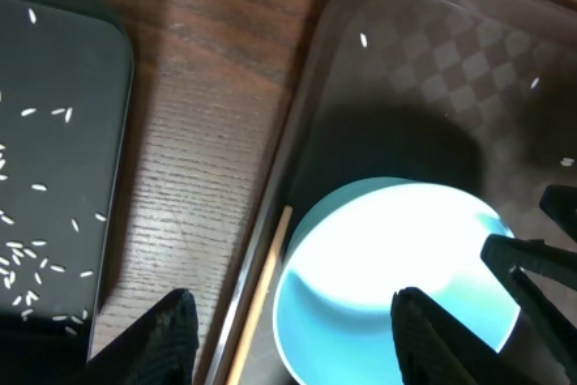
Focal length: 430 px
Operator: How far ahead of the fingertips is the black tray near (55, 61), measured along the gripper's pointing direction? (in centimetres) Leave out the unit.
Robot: 11.7
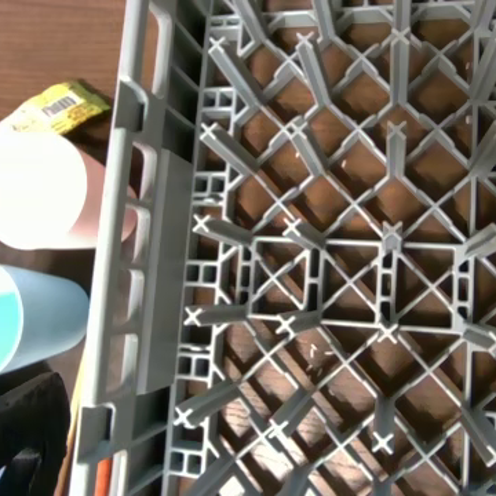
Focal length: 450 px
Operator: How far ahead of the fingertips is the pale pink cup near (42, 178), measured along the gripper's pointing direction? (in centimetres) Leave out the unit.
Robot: 20.3
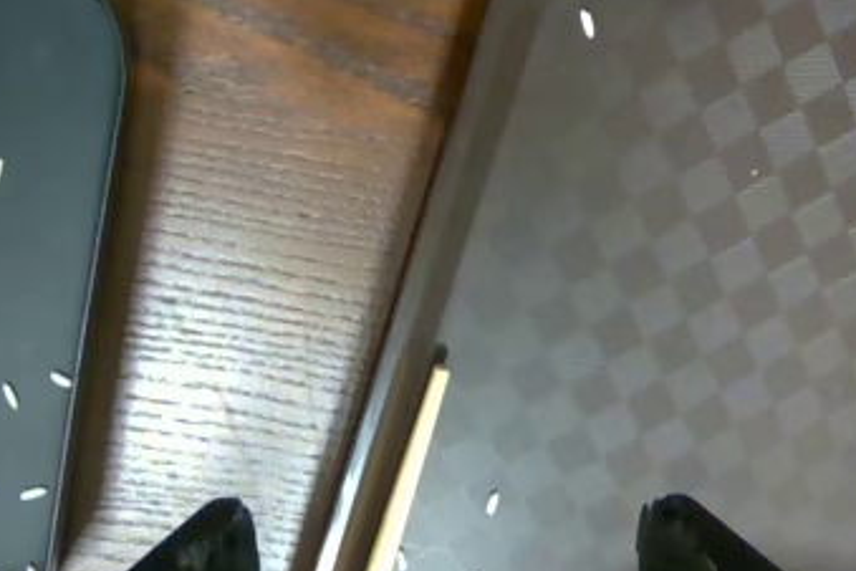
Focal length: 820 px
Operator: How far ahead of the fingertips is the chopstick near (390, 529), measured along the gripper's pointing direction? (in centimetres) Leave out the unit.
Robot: 9.7
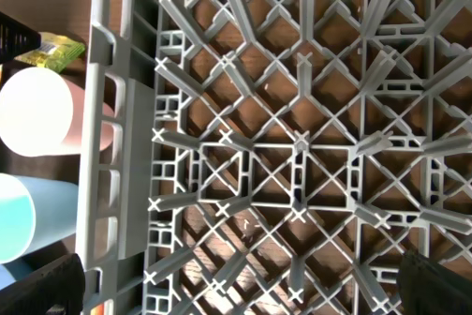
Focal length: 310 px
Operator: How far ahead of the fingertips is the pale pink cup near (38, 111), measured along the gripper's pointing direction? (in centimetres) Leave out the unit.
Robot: 18.1
